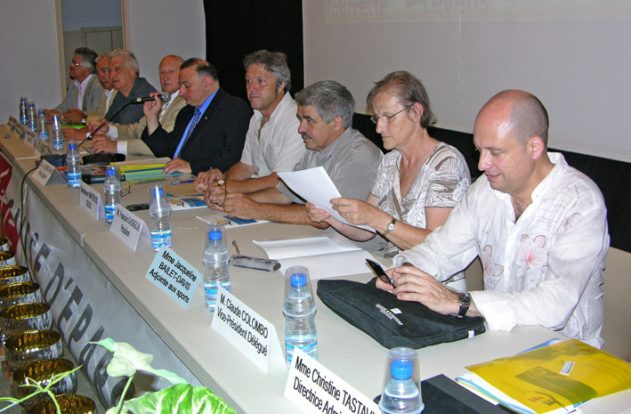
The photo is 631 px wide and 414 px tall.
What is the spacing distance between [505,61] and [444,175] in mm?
1499

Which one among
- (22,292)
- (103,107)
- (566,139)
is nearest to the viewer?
(22,292)

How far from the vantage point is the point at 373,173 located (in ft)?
8.09

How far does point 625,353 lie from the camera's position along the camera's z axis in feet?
5.55

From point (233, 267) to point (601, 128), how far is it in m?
1.90

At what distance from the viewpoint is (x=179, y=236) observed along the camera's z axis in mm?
2162

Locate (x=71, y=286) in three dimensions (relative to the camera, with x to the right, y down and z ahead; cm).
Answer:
(-99, 32, 248)

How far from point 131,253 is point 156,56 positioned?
5.93m

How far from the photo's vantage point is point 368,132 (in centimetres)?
466

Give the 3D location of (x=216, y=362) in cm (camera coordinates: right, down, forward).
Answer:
(-21, 32, 126)

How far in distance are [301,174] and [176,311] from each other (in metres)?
0.63

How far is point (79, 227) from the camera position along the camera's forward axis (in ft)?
7.54

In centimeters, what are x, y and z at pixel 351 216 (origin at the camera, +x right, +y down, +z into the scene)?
(11, 3, 196)

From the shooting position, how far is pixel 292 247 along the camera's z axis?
1986 millimetres

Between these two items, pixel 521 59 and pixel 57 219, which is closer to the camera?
pixel 57 219

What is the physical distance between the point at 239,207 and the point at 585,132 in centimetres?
168

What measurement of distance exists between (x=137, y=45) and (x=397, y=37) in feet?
14.0

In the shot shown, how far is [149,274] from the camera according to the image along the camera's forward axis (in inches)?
68.0

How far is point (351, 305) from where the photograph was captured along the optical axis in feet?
4.59

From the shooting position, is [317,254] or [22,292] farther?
[22,292]

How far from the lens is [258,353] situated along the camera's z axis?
1.23 metres

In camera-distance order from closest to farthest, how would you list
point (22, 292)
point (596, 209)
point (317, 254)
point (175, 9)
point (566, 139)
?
point (596, 209) → point (317, 254) → point (22, 292) → point (566, 139) → point (175, 9)

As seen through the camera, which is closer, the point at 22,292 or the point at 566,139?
the point at 22,292
